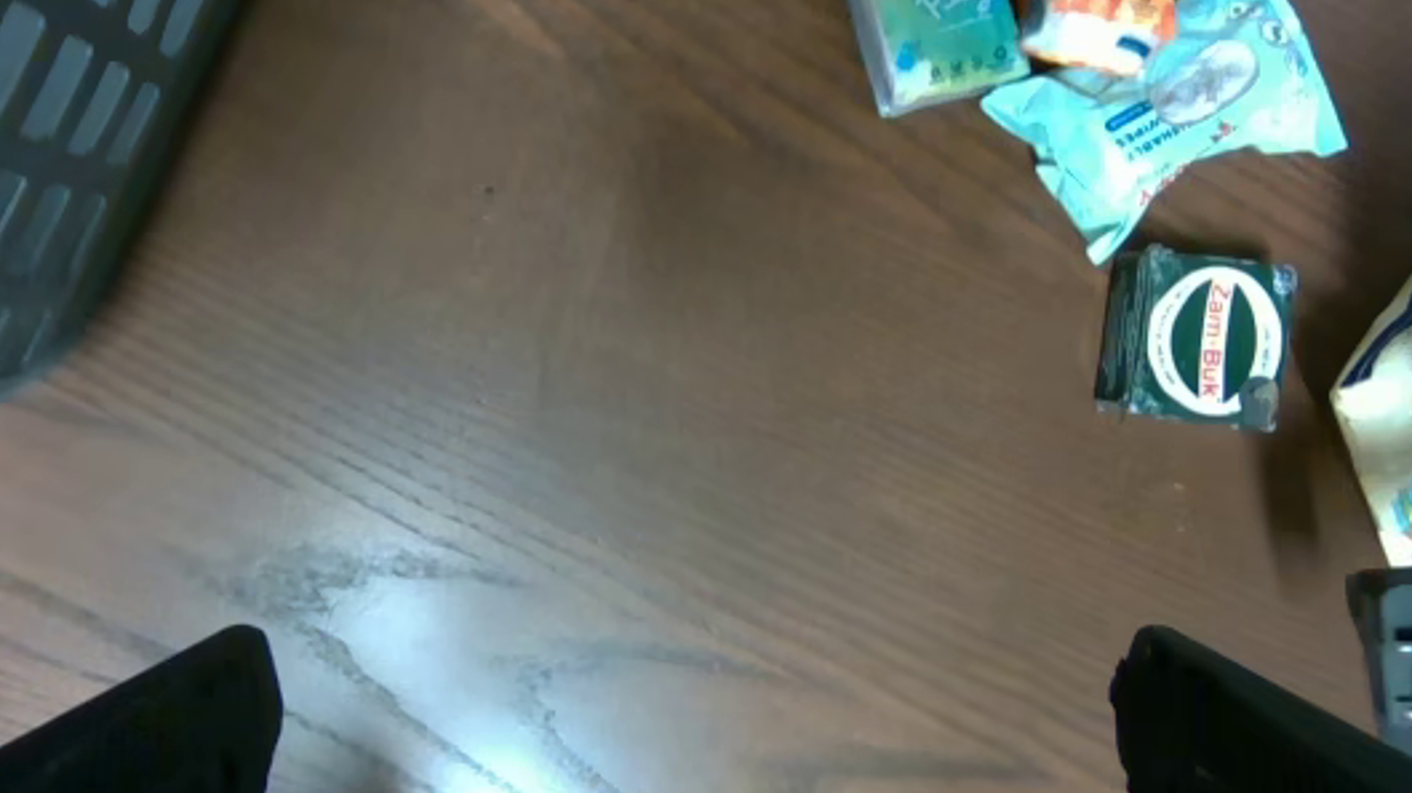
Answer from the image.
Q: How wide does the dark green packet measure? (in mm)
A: 65 millimeters.
